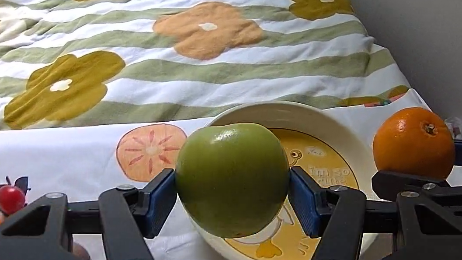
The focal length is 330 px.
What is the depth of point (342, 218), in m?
0.085
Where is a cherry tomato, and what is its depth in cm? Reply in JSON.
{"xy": [9, 197], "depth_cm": 25.8}
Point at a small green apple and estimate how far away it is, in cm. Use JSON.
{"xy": [232, 171], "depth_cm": 12.5}
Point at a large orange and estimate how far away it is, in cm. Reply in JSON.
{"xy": [414, 142], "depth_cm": 16.8}
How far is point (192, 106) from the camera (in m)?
0.650
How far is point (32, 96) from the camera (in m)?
0.635
